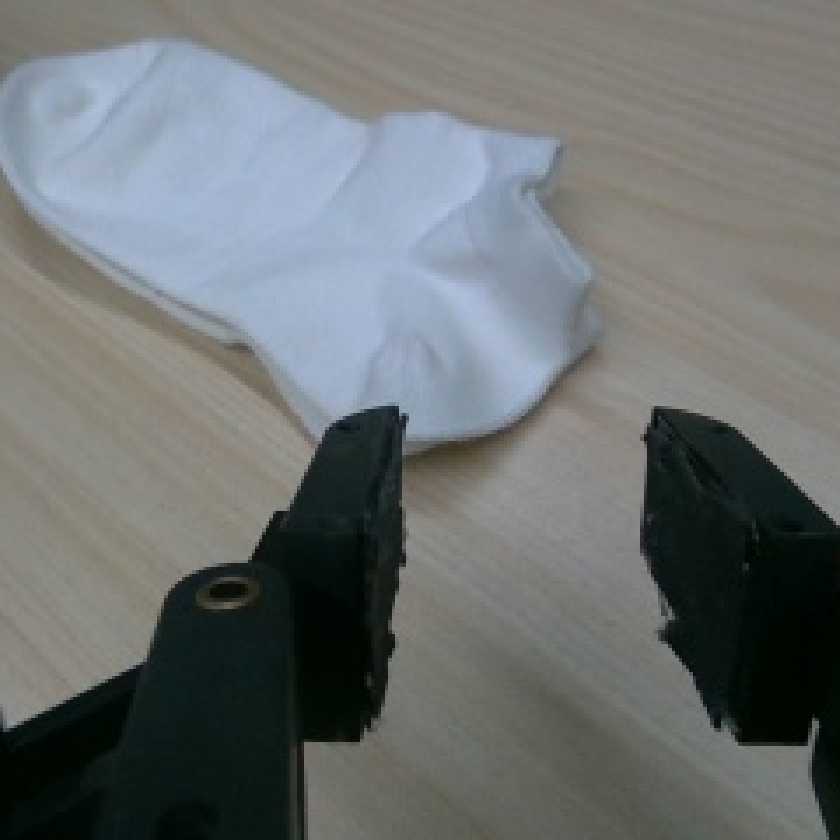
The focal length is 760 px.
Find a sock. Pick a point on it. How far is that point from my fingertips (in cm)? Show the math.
Where the fingertips would meet: at (516, 478), depth ≈ 11.2 cm
Sock: at (316, 229), depth ≈ 19.3 cm
Ahead = object depth − fingertip depth = 19.3 − 11.2 = 8.1 cm
Right of the fingertips ≈ -4.4 cm
Down from the fingertips ≈ -5.7 cm
Distance = √(ahead² + right² + down²) = √(8.1² + (-4.4)² + (-5.7)²) = 10.8 cm
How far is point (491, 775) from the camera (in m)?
0.129
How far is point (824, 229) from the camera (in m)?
0.194
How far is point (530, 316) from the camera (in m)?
0.169
